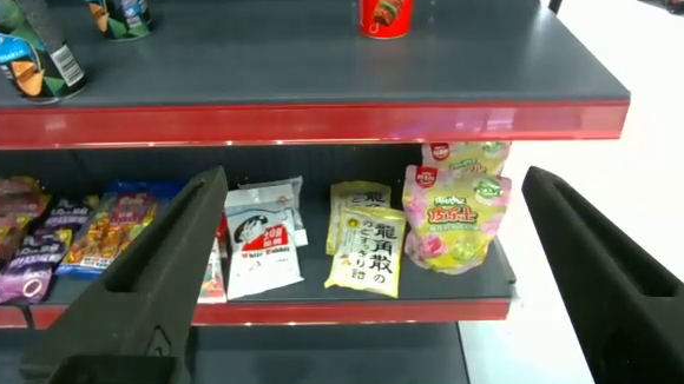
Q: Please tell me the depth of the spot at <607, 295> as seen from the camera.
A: 0.083m
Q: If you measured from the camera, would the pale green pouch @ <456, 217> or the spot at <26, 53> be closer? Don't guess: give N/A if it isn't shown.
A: the spot at <26, 53>
